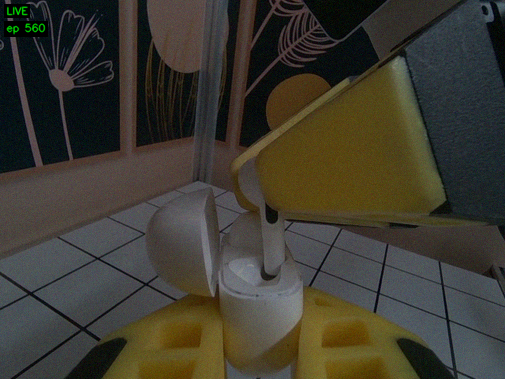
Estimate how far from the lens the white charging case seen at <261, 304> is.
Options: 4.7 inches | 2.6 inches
2.6 inches

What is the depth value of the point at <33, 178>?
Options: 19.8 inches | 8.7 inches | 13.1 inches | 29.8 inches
19.8 inches

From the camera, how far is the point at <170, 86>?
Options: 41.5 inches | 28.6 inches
28.6 inches

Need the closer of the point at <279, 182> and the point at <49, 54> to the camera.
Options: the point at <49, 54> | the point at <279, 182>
the point at <279, 182>

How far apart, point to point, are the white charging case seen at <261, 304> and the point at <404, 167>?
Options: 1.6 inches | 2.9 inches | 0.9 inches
1.6 inches

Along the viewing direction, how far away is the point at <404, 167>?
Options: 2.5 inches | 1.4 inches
2.5 inches

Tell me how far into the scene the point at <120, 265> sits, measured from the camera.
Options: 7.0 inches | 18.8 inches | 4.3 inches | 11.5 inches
18.8 inches

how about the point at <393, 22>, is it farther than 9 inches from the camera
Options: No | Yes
No

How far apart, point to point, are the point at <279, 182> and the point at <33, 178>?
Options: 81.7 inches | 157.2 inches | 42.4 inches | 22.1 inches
22.1 inches

